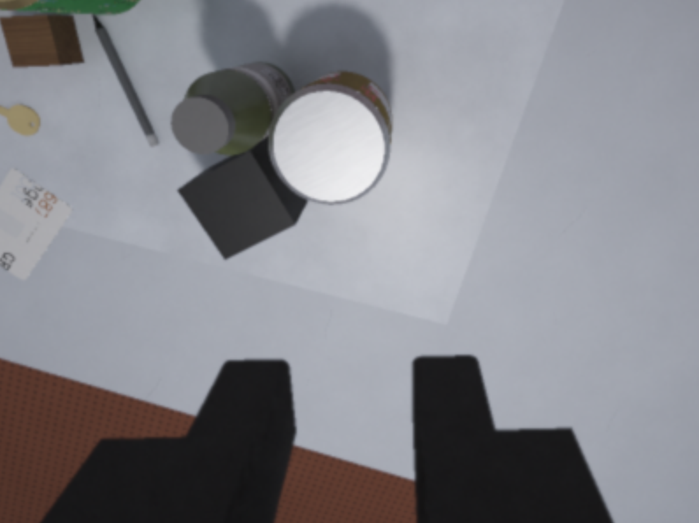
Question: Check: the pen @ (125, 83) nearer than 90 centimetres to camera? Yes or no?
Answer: yes

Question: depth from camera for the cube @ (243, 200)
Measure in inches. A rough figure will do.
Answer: Approximately 16 inches.

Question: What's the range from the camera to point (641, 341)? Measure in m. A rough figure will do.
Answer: 0.49 metres.

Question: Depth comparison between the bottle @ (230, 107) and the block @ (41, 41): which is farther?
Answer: The block, it's more distant.

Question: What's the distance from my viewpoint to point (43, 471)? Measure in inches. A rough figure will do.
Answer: Around 61 inches.

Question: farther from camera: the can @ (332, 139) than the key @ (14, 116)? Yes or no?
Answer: no

